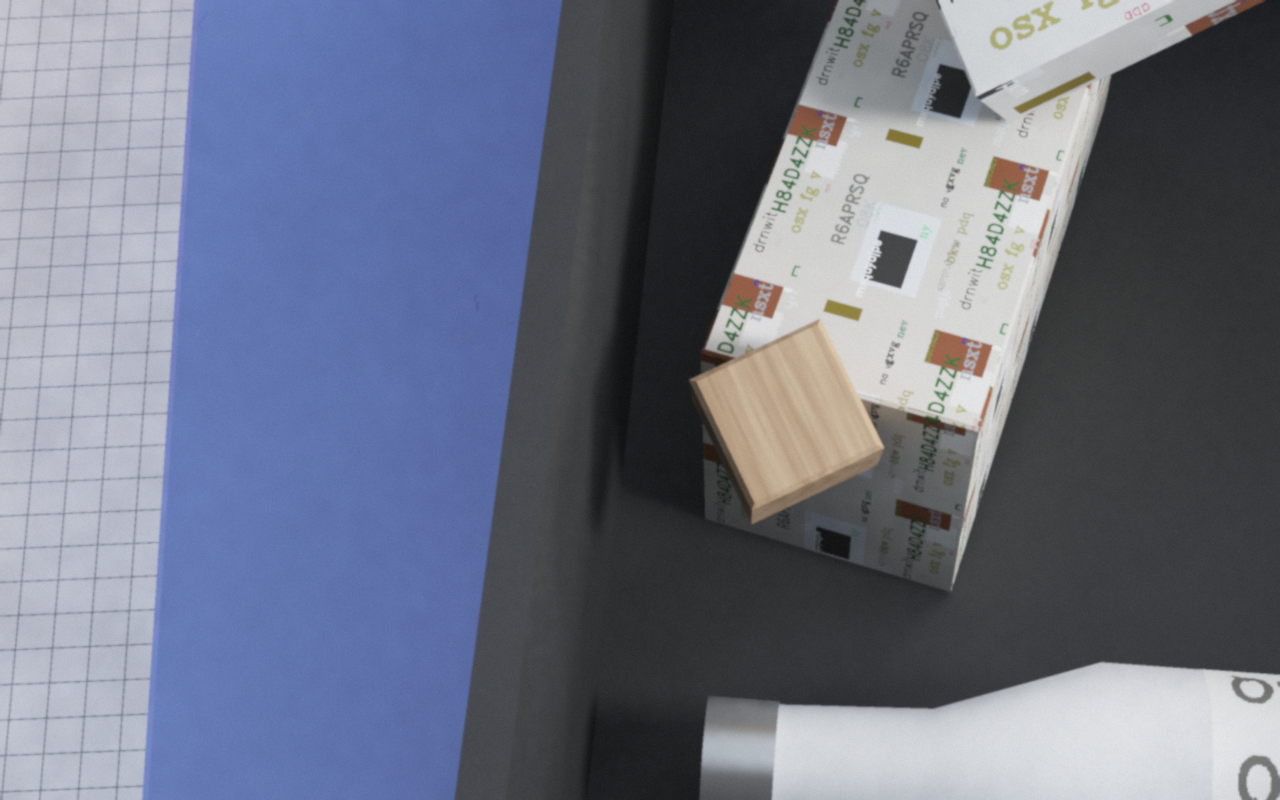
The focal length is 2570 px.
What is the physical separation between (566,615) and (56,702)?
823mm

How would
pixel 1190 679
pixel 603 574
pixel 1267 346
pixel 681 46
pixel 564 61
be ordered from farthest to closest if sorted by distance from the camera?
pixel 681 46 > pixel 1267 346 > pixel 603 574 > pixel 1190 679 > pixel 564 61

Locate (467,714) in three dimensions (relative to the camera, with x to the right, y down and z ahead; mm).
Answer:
(-32, 59, 478)

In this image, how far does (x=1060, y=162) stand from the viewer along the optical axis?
2.040ft

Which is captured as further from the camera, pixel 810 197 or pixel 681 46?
pixel 681 46

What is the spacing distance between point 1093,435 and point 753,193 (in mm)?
119

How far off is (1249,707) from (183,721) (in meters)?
0.268

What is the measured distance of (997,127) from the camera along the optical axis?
24.70 inches

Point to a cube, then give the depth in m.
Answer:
(786, 421), 0.565 m

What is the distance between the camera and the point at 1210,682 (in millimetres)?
598

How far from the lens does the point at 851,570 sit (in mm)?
672

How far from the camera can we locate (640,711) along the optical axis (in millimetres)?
656

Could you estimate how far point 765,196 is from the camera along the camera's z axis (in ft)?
2.034

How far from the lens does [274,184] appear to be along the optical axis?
740 millimetres

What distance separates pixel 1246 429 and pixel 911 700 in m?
0.121

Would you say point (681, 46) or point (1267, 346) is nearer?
point (1267, 346)

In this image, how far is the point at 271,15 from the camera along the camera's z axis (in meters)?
0.768

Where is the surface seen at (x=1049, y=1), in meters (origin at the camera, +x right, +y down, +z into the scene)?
(0.094, -0.092, 0.591)
